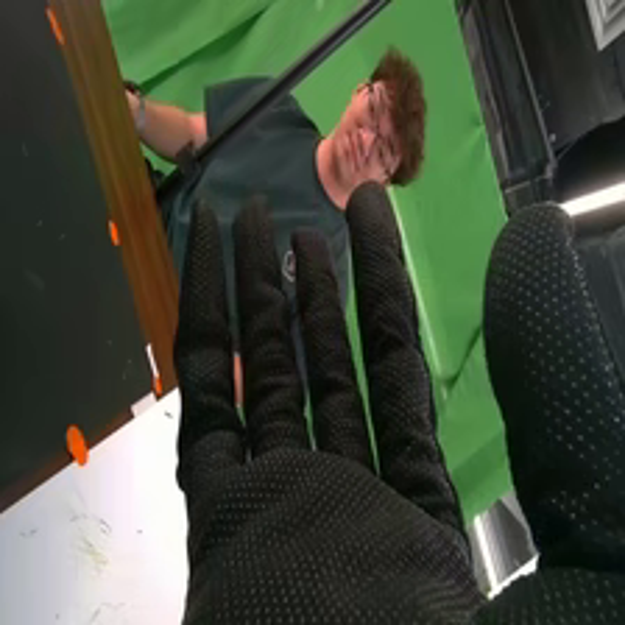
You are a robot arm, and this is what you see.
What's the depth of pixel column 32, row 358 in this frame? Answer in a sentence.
Judging by eye, pixel column 32, row 358 is 23 cm from the camera.

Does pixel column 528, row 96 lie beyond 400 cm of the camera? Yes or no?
no

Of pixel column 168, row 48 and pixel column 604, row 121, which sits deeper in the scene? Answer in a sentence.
Of pixel column 168, row 48 and pixel column 604, row 121, the camera is farther from pixel column 604, row 121.

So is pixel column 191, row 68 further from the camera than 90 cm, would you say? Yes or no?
yes

